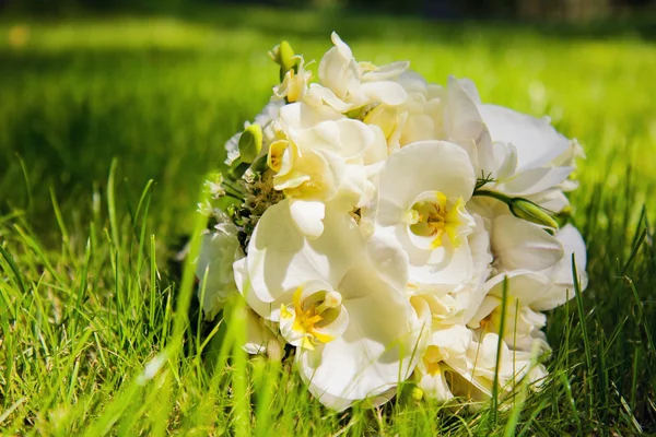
Query: longest dimension the flower bud at (531, 212)
(in centimeters)
Result: 2.9
Query: The white orchid flower at (330, 306) — real length (centimeters)?
Result: 11.1
Query: To pick up the wedding bouquet at (394, 233), how wide is it across (centimeters)?
Result: 19.8
Query: Give the depth of the wedding bouquet at (394, 233) relative to the camera. (in centimeters)
Result: 52.5
